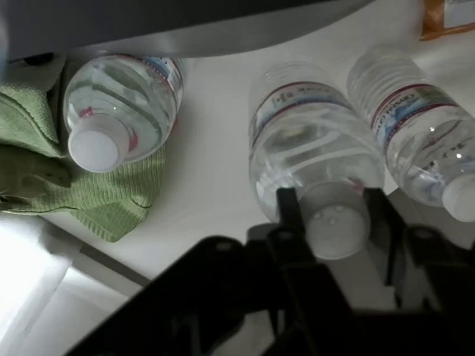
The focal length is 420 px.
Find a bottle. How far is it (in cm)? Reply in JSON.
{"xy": [433, 144], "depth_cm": 25.1}
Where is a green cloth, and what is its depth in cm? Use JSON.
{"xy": [109, 198], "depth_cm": 39.8}
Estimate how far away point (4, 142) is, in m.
0.35
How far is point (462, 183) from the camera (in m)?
0.23
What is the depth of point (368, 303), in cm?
91.8
